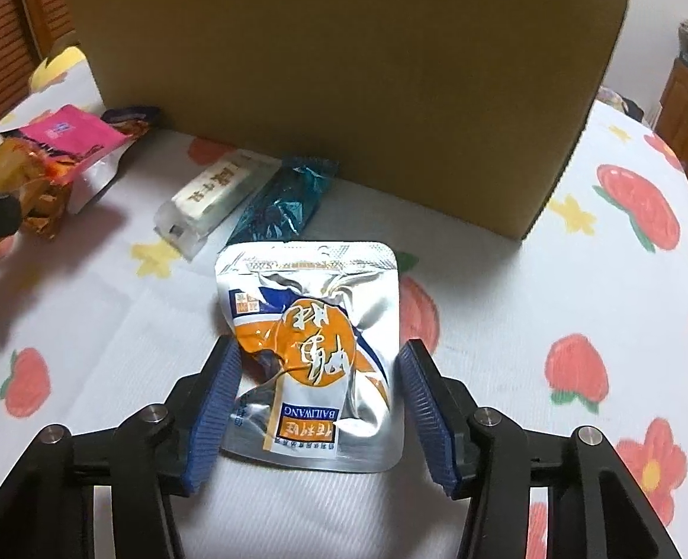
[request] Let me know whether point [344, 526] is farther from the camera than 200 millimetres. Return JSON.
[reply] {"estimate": false}
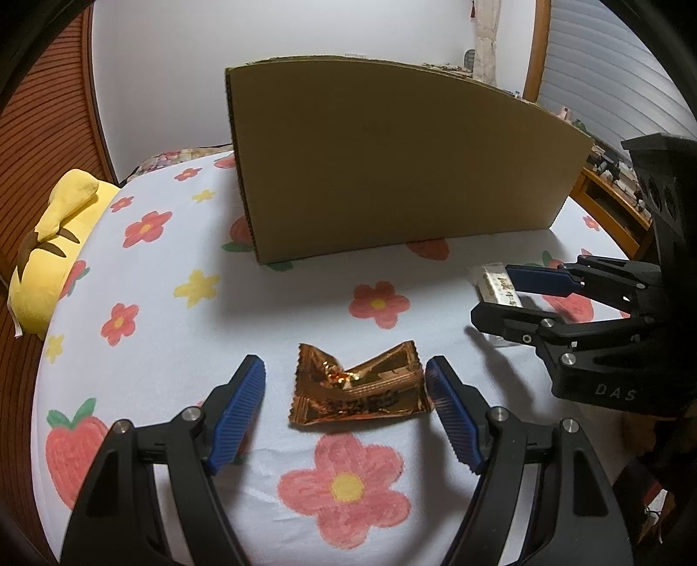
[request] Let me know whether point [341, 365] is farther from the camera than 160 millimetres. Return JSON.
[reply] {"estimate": false}
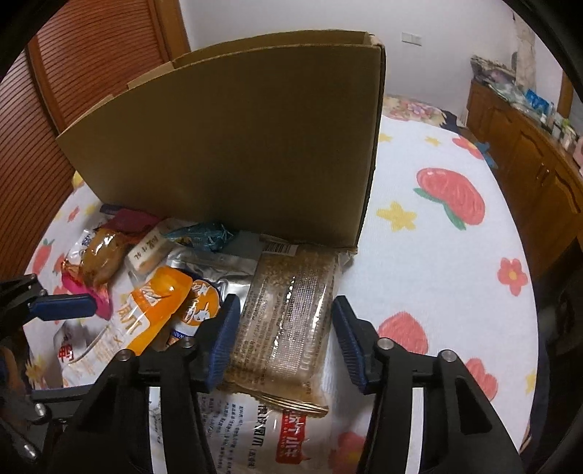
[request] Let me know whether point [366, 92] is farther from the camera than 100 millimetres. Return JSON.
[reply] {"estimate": false}
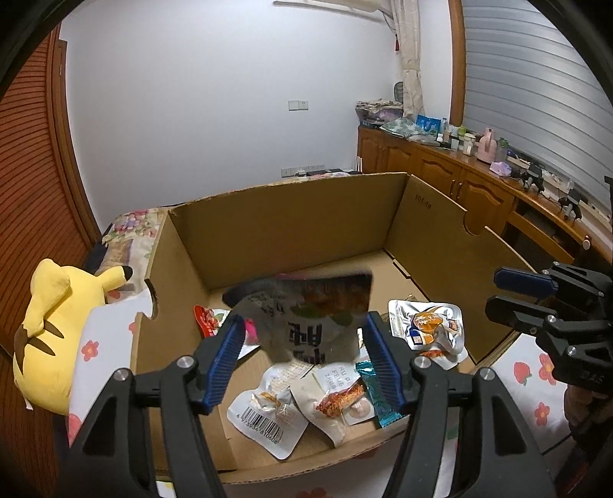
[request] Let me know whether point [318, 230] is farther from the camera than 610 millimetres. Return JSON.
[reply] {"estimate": false}
